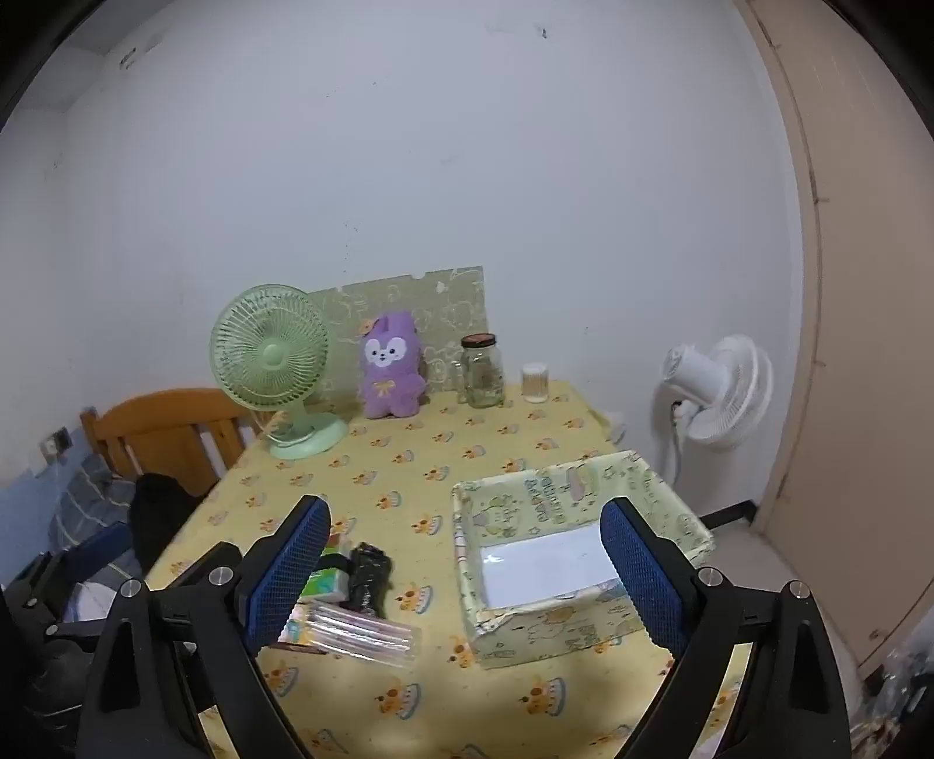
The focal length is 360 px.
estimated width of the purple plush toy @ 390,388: 12.0 cm
